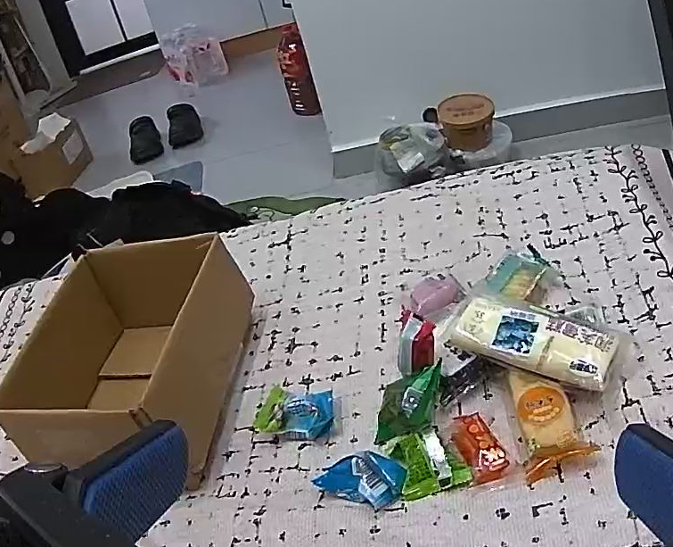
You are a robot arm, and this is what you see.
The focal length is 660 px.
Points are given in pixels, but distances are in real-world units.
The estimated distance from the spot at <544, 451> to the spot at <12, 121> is 2.21m.
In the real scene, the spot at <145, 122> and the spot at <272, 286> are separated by 1.69m, point to point.
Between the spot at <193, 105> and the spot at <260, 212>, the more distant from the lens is the spot at <193, 105>.
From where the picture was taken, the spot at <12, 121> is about 2.09m away.
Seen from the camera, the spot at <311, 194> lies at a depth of 1.70m.
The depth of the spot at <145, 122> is 2.15m.
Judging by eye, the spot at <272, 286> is 0.65m from the camera.
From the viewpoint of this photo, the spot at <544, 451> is 0.40m away.
